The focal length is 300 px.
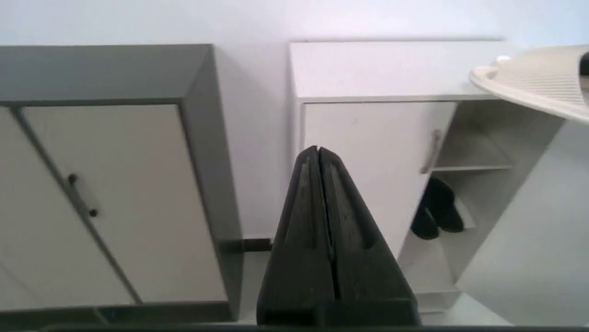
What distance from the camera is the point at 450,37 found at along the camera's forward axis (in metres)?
0.666

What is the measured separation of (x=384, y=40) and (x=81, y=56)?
2.047 feet

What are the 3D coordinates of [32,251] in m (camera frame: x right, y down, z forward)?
(-0.573, 0.176, 0.652)

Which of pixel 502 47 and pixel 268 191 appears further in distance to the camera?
pixel 268 191

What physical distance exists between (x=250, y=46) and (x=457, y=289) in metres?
0.853

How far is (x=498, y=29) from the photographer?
2.163ft

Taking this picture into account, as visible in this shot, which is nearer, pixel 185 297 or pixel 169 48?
pixel 169 48

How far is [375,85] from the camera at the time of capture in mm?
491

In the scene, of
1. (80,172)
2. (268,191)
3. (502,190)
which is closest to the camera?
(80,172)

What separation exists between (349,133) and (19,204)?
63.2cm

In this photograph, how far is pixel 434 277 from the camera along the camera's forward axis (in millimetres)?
883

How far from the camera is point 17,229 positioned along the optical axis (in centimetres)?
60.9

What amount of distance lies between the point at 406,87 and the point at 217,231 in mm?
490

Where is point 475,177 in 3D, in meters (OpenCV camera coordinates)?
(0.474, 0.018, 0.778)

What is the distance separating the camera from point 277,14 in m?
0.620

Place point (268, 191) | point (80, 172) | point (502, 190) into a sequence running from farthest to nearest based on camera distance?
point (268, 191)
point (502, 190)
point (80, 172)

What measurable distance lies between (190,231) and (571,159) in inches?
29.46

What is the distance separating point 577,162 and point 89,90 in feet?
2.795

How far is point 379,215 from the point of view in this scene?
2.050 ft

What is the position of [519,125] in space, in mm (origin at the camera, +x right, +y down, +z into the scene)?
(480, -95, 631)

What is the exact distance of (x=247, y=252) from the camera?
1099 millimetres

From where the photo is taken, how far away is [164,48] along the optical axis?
611 millimetres
